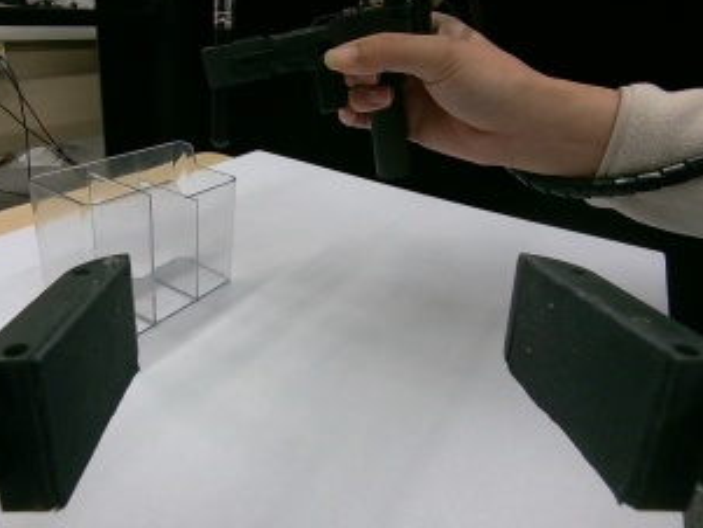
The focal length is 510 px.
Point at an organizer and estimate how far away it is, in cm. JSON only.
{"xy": [138, 204], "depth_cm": 29.5}
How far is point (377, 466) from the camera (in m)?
0.257
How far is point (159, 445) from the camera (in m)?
0.256
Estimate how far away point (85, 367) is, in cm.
7.7
